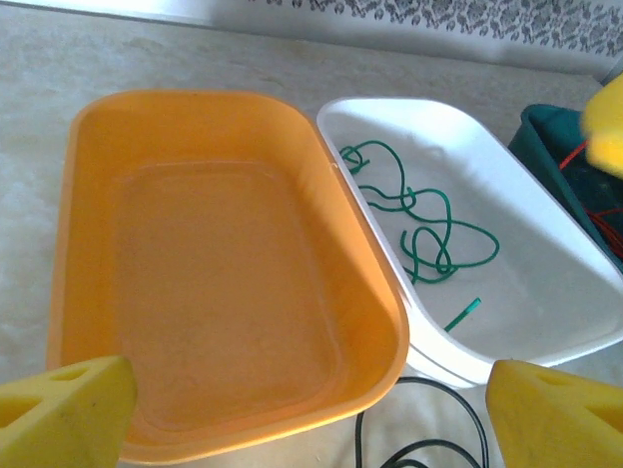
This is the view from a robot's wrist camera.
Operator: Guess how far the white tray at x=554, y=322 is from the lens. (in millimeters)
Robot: About 294 mm from the camera.
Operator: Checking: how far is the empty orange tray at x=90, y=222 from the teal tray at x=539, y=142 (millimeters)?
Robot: Around 366 mm, point to point.
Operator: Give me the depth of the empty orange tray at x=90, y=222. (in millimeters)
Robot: Roughly 227 mm from the viewpoint.
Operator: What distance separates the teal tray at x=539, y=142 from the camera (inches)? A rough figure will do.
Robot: 14 in or so.
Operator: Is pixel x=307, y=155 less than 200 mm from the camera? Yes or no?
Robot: No.
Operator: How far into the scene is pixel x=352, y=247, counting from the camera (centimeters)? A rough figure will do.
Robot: 24 cm from the camera.
